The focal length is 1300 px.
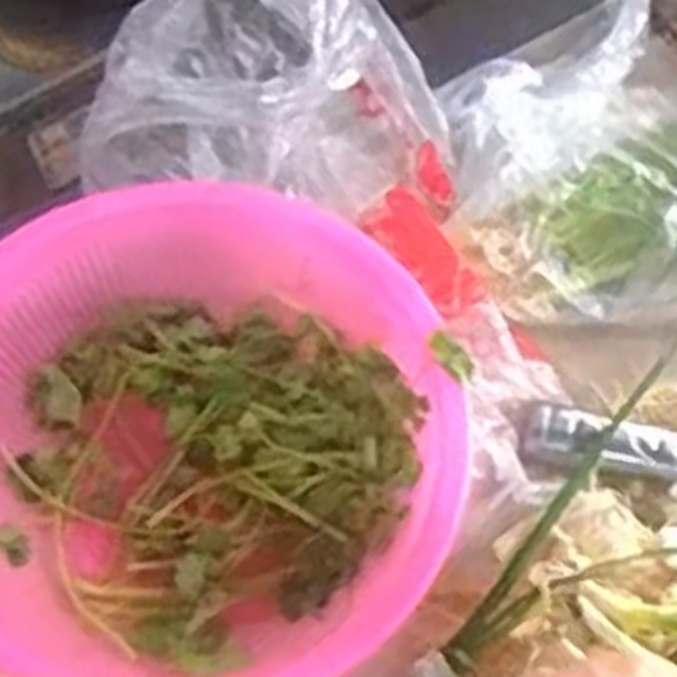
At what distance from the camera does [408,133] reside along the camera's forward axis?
64.6 cm

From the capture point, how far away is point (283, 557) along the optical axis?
608 mm

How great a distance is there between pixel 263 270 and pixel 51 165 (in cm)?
18.5

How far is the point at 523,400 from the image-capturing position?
63.8 cm

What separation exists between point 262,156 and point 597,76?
19.9 cm

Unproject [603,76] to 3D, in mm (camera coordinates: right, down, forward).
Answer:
(144, -142, 703)

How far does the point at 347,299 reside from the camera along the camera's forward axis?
0.639 m

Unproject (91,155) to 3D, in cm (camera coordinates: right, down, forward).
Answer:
(-11.1, -8.3, 61.1)

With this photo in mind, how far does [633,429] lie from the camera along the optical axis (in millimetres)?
616

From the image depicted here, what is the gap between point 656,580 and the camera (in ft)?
1.873

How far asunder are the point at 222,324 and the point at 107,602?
0.478ft

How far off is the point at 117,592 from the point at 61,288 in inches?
5.59

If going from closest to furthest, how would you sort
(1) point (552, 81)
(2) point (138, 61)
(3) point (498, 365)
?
(2) point (138, 61) → (3) point (498, 365) → (1) point (552, 81)

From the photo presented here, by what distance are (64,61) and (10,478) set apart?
0.790ft

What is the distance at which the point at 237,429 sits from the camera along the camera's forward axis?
627 mm

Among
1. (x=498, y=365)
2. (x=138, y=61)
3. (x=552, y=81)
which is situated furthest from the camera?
(x=552, y=81)

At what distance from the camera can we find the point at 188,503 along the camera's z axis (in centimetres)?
61.4

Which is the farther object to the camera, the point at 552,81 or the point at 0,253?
the point at 552,81

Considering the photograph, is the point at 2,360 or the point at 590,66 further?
the point at 590,66

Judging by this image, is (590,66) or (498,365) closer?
(498,365)

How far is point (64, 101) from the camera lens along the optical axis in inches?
28.99

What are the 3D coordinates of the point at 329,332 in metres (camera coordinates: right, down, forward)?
(-0.004, -0.003, 0.638)

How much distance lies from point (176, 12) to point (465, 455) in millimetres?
229
